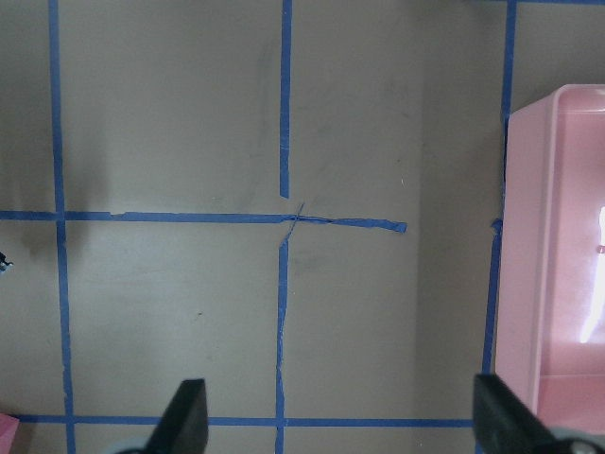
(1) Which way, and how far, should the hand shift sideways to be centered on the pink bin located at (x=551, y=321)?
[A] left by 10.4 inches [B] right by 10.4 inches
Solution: [B]
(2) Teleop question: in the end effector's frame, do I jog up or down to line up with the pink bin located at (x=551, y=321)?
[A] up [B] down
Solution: [B]
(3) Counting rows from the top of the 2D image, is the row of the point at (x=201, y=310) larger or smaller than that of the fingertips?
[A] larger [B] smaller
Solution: [B]
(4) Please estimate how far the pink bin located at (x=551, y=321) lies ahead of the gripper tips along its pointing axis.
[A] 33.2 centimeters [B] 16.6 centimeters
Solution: [A]
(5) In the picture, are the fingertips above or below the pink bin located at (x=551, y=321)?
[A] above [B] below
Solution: [B]
